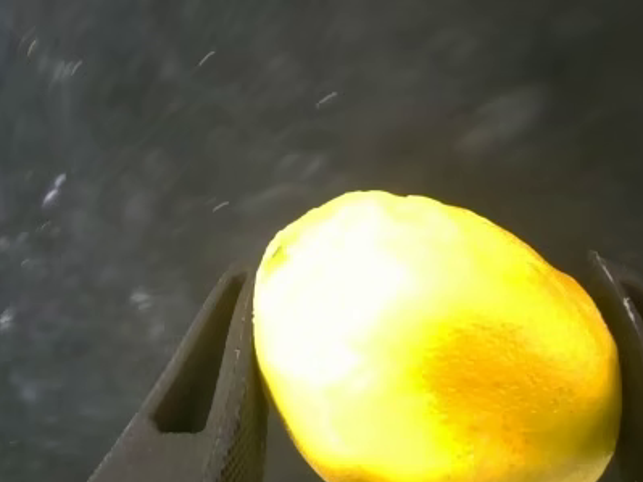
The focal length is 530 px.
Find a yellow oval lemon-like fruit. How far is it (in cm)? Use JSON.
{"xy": [437, 355], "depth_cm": 8.4}
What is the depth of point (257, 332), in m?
0.100
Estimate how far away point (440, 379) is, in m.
0.084
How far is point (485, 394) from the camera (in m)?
0.086
